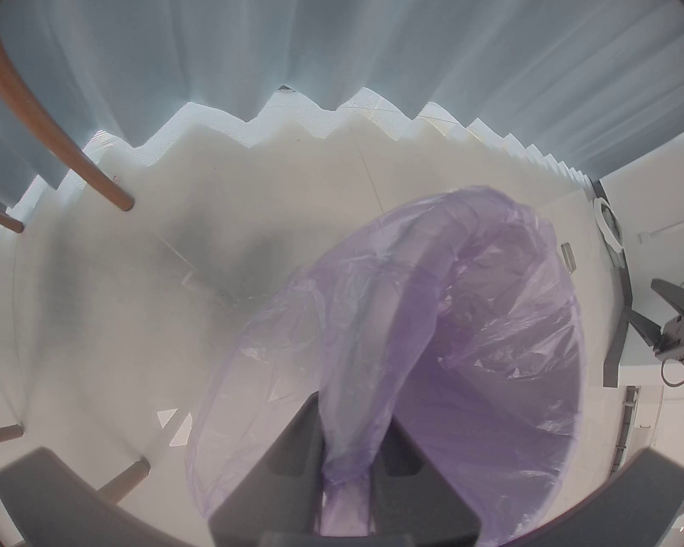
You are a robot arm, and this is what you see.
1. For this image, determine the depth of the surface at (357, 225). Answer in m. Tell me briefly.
About 0.376m.
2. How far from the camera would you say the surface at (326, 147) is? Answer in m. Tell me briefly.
Roughly 0.394m from the viewpoint.
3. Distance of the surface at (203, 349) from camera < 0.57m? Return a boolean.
True
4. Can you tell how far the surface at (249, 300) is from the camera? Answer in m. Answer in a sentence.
It's 0.299m away.
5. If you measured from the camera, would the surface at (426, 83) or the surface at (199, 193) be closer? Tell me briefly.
The surface at (199, 193), it seems.
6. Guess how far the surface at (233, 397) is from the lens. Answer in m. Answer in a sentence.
The camera is 0.236m from the surface at (233, 397).
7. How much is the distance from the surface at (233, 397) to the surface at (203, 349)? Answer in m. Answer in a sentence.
They're about 0.082m apart.
